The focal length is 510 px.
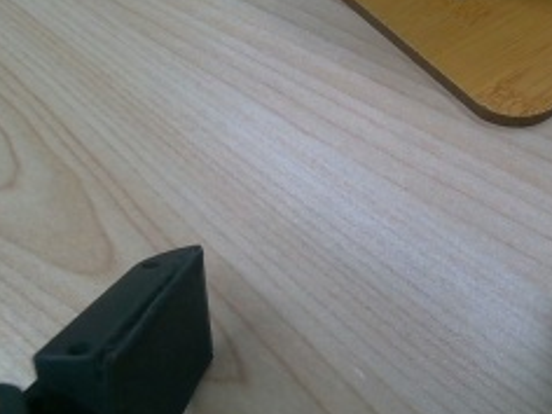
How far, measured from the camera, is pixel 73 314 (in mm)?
112

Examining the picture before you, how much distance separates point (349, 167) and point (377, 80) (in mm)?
30

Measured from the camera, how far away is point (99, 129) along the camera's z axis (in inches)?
5.47

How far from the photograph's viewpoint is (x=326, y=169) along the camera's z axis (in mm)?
123

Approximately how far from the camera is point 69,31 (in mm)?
162

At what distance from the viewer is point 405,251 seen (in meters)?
0.108

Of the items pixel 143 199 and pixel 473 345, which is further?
pixel 143 199

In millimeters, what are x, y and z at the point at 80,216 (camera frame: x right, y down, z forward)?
(-44, 2, 125)

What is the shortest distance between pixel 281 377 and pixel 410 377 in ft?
0.081

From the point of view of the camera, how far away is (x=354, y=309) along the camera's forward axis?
103 mm

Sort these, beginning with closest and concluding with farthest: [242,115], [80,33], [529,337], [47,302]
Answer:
1. [529,337]
2. [47,302]
3. [242,115]
4. [80,33]

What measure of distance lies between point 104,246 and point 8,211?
1.04 inches

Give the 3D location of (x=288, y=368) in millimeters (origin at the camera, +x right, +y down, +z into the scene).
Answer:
(3, 31, 98)

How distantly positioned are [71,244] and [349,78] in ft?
0.261

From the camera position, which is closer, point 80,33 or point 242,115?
point 242,115

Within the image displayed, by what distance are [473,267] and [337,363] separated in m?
0.035

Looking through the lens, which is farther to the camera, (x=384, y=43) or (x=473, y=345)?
(x=384, y=43)

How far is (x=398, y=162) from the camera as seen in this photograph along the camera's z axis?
4.76 inches

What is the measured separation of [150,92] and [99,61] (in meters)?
0.021

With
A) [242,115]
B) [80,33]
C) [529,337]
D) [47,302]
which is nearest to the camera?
[529,337]

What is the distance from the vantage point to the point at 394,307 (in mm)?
101

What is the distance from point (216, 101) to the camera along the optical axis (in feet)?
0.457

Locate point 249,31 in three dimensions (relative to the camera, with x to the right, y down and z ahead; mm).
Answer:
(-7, -51, 153)
